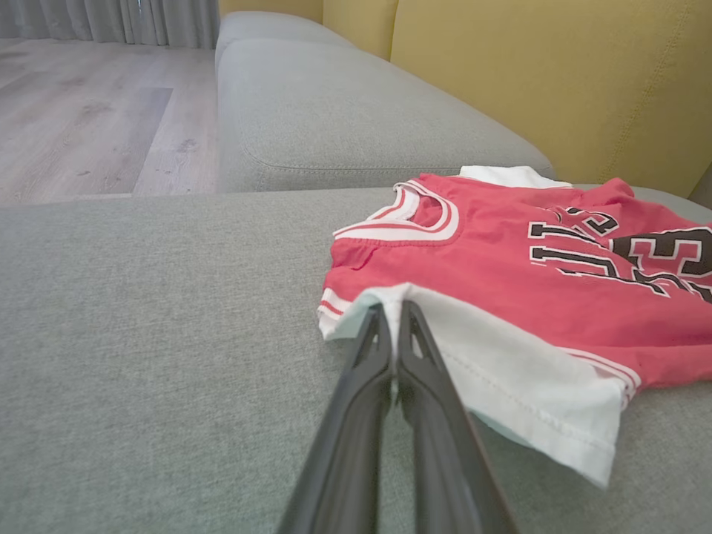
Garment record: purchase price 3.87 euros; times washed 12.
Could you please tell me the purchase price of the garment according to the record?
The garment's purchase price is 3.87 euros.
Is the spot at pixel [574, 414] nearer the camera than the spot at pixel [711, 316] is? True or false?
true
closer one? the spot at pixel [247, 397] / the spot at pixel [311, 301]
the spot at pixel [247, 397]
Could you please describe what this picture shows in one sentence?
A gripper is pinching the white part of a red and white shirt with dark lettering, which lies on a grey sofa with yellow back cushions.
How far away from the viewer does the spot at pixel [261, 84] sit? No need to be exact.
29in
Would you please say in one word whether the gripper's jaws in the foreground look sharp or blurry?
Blurry
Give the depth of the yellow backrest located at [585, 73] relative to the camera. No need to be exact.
24in
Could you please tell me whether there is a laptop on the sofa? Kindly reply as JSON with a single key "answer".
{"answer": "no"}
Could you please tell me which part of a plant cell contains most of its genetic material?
The nucleus contains most of a plant cell's genetic material.
